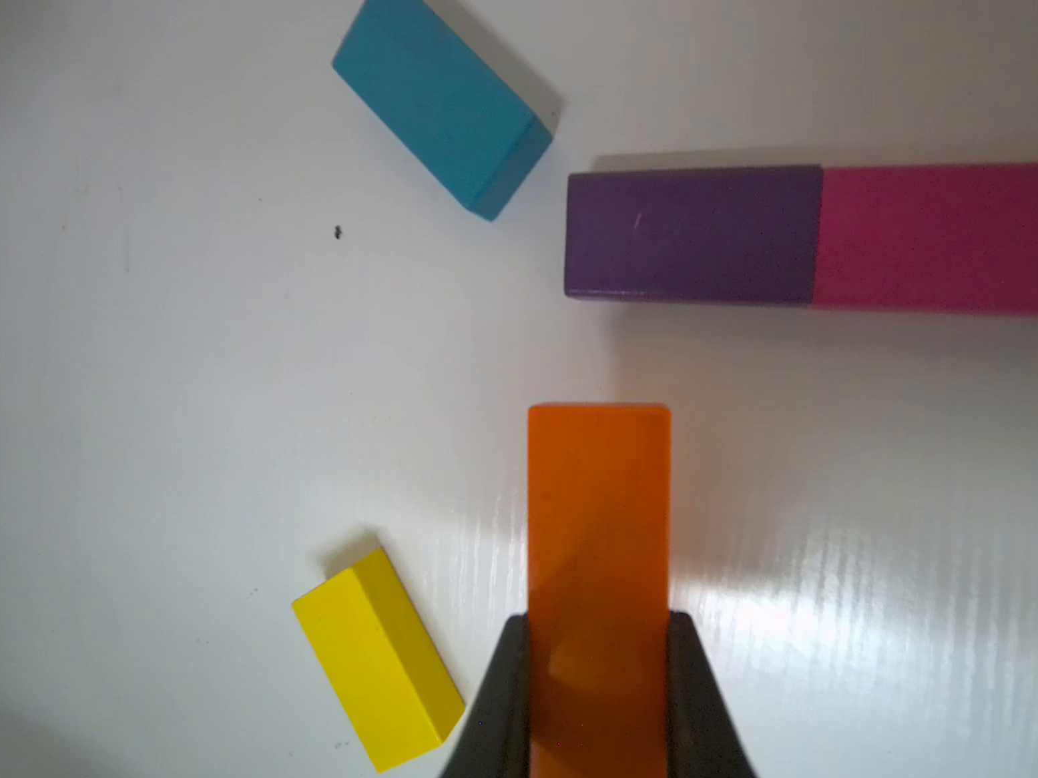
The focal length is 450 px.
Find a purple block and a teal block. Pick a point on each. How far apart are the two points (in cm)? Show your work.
Purple block: pixel (692, 236), depth ≈ 10.9 cm
Teal block: pixel (442, 103), depth ≈ 12.4 cm
Offset in the image plane ≈ 7.6 cm
Depth offset = 12.4 - 10.9 = 1.5 cm
Total distance = √(offset in the image plane² + depth offset²) = √(7.6² + 1.5²) = 7.7 cm
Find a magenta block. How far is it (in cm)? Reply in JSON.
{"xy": [975, 239], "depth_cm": 9.7}
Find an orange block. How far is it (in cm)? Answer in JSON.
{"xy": [599, 513], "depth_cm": 8.4}
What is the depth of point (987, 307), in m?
0.097
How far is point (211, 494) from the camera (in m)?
0.168
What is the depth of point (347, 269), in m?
0.147
